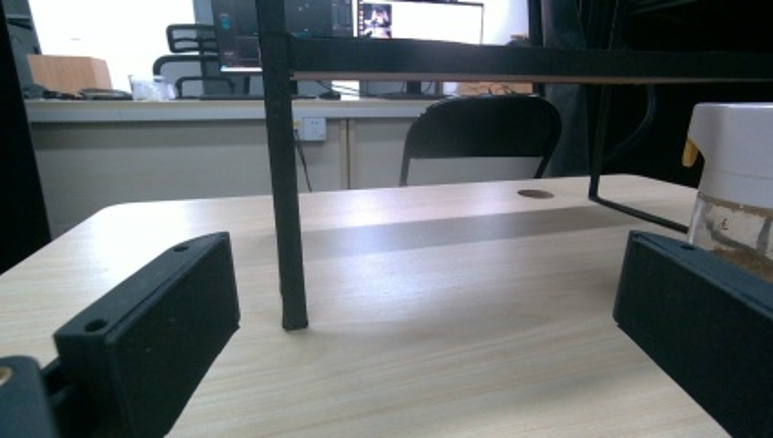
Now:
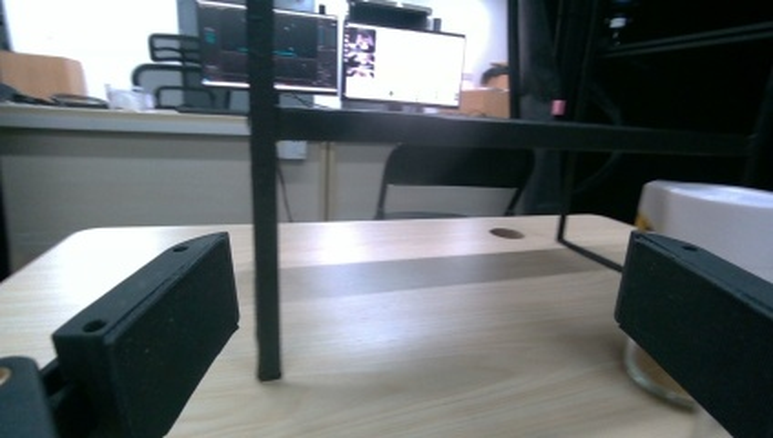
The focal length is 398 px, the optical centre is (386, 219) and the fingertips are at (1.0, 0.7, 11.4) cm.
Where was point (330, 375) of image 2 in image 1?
[357, 323]
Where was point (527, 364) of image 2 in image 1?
[564, 310]
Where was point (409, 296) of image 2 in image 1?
[436, 252]
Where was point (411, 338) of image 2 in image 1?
[439, 289]
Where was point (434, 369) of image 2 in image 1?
[465, 317]
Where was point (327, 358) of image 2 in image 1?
[353, 309]
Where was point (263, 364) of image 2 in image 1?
[288, 315]
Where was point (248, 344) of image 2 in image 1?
[274, 297]
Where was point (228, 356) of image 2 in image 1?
[254, 309]
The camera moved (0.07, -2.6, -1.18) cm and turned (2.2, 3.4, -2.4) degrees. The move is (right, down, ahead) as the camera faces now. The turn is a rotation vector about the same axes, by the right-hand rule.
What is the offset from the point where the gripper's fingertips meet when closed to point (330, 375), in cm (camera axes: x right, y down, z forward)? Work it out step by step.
Same point in image 1: (357, 323)
Lens distortion: small
With the camera's turn undone = (357, 323) rotated by (-2.2, -3.4, 2.4) degrees = (328, 338)
Parallax in y = 338 - 375 = -37 px
Pixels from centre = 338 - 219 = 119 px
Depth = (focal length * move down - pixels from centre * move ahead) / parallax = (398 * (-2.6) - 119 * (-1.18)) / (-37) = (-1034.8 - (-140.42)) / (-37) = -894.38 / (-37) = 24.2 cm
Right of the camera = (x - centre x) * depth / focal length = (330 - 386) * 24.2 / 398 = -3.4 cm
Down from the camera = (y - centre y) * depth / focal length = (375 - 219) * 24.2 / 398 = 9.5 cm
Offset = (right, down, depth) - fingertips = (-3.4, 9.5, 24.2) - (1.0, 0.7, 11.4) = (-4.4, 8.8, 12.8) cm
If I closed now, would that point be between the fingertips? no
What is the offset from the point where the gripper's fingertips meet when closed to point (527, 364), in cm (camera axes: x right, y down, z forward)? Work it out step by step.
Same point in image 1: (564, 310)
Lens distortion: small
With the camera's turn undone = (564, 310) rotated by (-2.2, -3.4, 2.4) degrees = (534, 331)
Parallax in y = 331 - 364 = -33 px
Pixels from centre = 331 - 219 = 112 px
Depth = (focal length * move down - pixels from centre * move ahead) / parallax = (398 * (-2.6) - 112 * (-1.18)) / (-33) = (-1034.8 - (-132.16)) / (-33) = -902.64 / (-33) = 27.4 cm
Right of the camera = (x - centre x) * depth / focal length = (527 - 386) * 27.4 / 398 = 9.7 cm
Down from the camera = (y - centre y) * depth / focal length = (364 - 219) * 27.4 / 398 = 10.0 cm
Offset = (right, down, depth) - fingertips = (9.7, 10.0, 27.4) - (1.0, 0.7, 11.4) = (8.7, 9.3, 16.0) cm
If I closed now, would that point be between the fingertips? no
